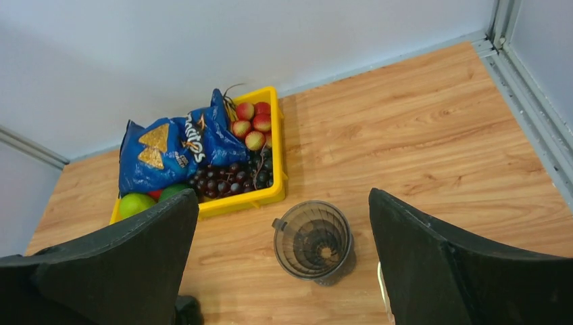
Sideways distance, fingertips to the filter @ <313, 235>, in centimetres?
right by 5.0
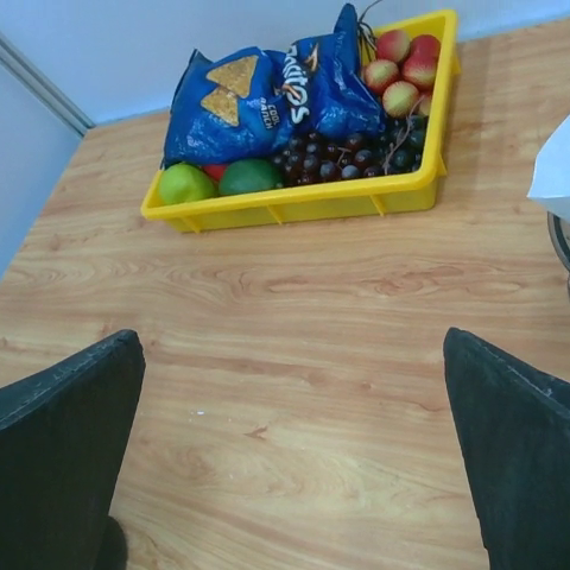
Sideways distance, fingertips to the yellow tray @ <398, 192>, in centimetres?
right by 10.5
